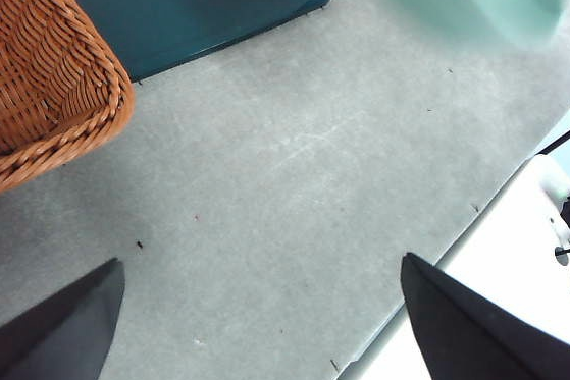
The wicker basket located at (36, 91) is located 24 centimetres from the end effector's fingertips.
